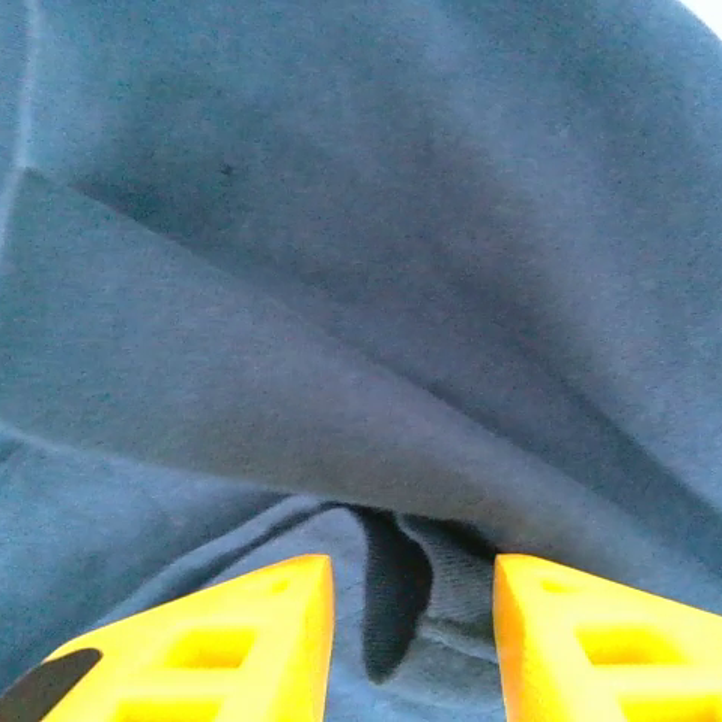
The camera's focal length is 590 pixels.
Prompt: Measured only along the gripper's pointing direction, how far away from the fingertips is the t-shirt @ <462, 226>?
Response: approximately 0.036 m

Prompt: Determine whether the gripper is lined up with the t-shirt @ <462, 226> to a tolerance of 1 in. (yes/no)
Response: no

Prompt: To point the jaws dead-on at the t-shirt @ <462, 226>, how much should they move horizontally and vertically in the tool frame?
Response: 0.009 m to the right, then 0.048 m up

